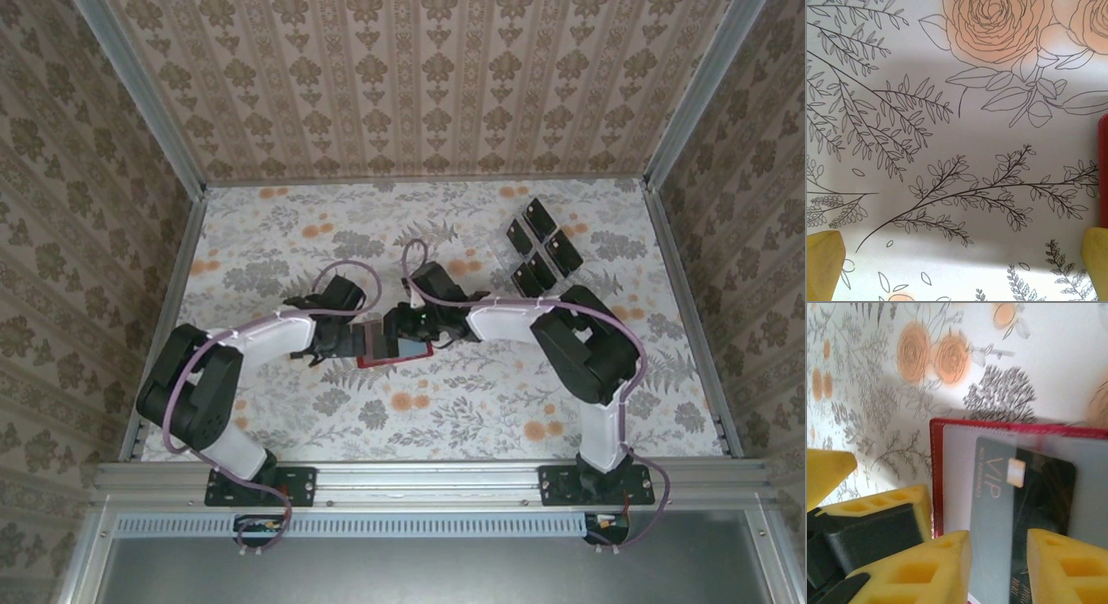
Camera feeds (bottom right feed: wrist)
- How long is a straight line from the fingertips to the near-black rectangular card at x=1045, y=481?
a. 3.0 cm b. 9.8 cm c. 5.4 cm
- a. 3.0 cm
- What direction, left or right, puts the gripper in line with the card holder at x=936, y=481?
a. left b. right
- a. left
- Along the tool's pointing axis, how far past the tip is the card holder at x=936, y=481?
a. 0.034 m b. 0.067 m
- b. 0.067 m
